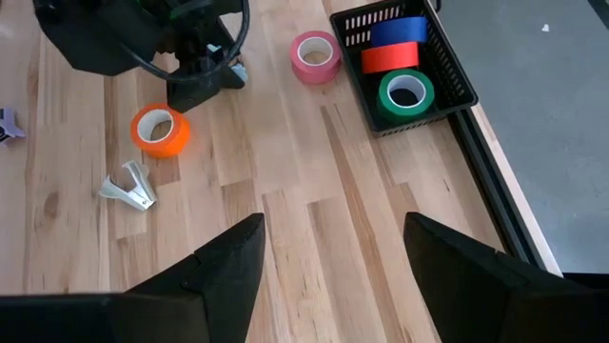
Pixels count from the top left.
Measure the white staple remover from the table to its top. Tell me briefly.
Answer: Its top is 2.7cm up.
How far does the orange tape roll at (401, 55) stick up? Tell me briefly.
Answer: It stands 6.4cm high.
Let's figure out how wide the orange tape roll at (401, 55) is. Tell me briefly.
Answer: Maybe 2.4cm.
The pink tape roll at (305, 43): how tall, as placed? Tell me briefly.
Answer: Its top is 2.5cm up.
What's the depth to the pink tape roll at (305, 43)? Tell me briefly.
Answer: 38.0cm from the camera.
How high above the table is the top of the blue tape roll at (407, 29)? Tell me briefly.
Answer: Its top is 7.0cm up.
